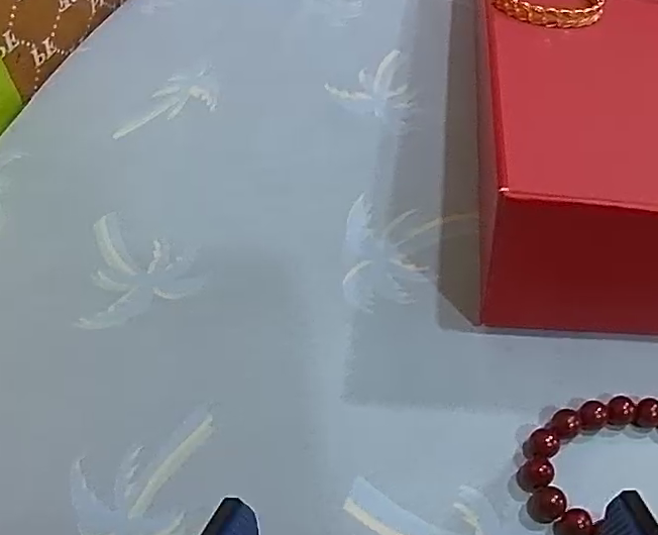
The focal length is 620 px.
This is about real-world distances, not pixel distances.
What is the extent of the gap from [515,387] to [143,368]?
101 mm

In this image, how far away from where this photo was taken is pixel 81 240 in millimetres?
202

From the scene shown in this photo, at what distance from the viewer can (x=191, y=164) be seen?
0.22 meters

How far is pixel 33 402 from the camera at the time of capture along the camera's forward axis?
16.3cm

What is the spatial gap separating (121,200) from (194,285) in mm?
53

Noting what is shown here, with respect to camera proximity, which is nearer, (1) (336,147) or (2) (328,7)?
(1) (336,147)

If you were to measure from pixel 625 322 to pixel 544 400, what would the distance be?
0.03m

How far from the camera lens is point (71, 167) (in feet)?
0.75

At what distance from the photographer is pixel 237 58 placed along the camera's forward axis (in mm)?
269

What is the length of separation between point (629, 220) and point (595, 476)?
0.06 m

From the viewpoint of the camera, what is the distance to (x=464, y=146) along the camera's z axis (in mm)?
214

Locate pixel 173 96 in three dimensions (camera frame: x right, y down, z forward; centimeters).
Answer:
(-6.7, -7.3, 25.2)

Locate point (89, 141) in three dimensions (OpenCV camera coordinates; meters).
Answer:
(-0.099, -0.053, 0.239)

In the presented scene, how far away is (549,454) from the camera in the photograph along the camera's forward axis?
136mm

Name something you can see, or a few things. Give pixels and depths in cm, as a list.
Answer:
- desk (225, 339): 17.1 cm

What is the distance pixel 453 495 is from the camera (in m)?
0.14

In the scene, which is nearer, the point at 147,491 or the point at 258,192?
the point at 147,491

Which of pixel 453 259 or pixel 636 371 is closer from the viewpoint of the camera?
pixel 636 371
